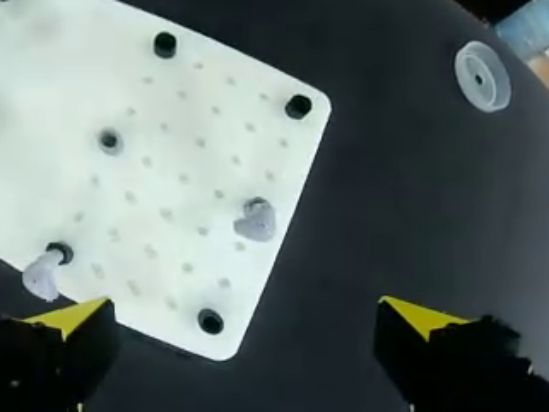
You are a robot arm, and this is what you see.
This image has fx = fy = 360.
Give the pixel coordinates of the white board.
(159, 113)
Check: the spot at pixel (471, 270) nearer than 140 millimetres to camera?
No.
